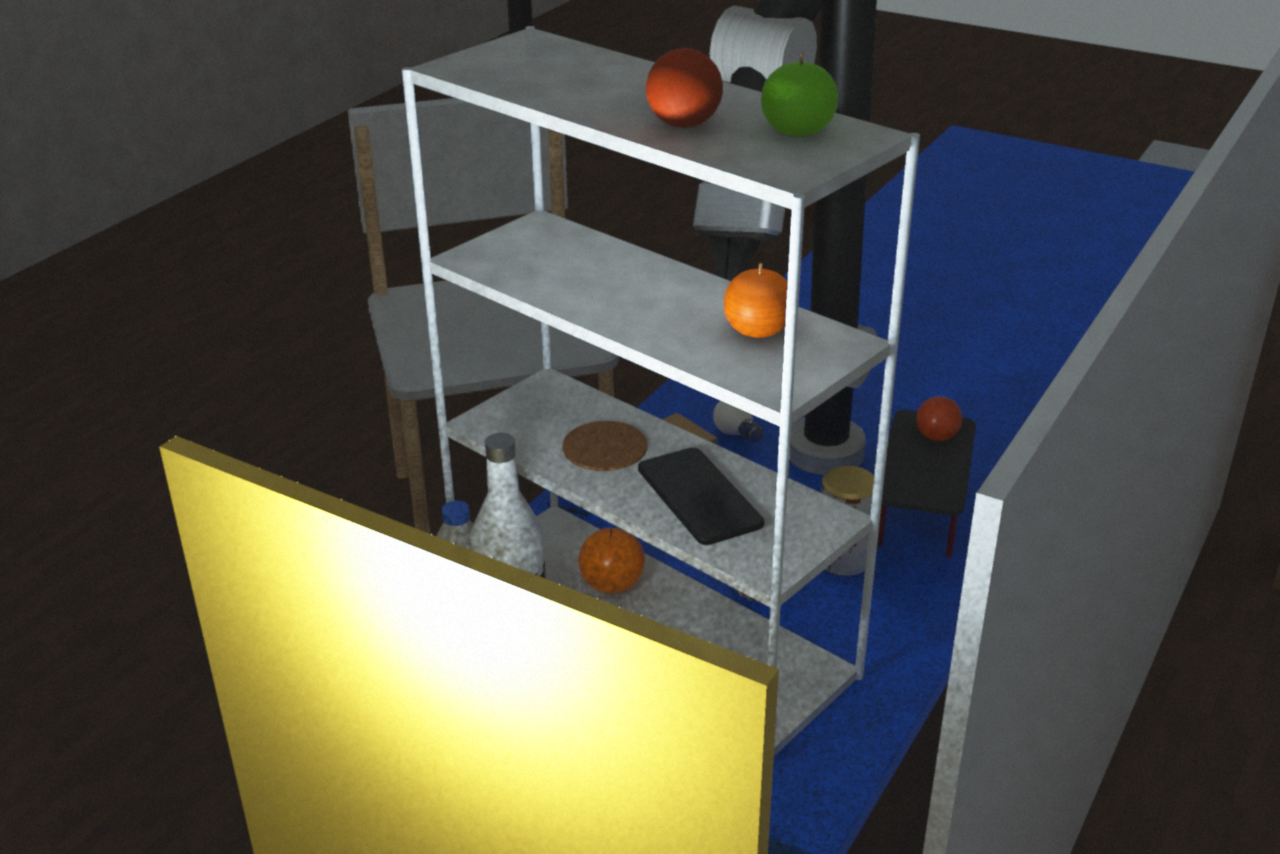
Which lies at a shorter distance from the camera: the bulb at (736, 422) or the surface at (707, 603)?
1: the bulb at (736, 422)
2: the surface at (707, 603)
2
Farther one, the coaster at (604, 445) or the surface at (187, 443)?
1: the surface at (187, 443)
2: the coaster at (604, 445)
2
Need to know if the ball at (939, 418) is further from the camera than the surface at (779, 211).
1: No
2: Yes
2
Answer this for the image: the surface at (803, 179) closer to the camera than the surface at (757, 328)?
1: Yes
2: No
1
Report the point-to-point distance between the surface at (707, 603) and the ball at (939, 418).
1: 18 cm
2: 8 cm
3: 38 cm
3
Has the surface at (956, 495) got more than 83 cm of space between it and the camera?
1: Yes
2: No
1
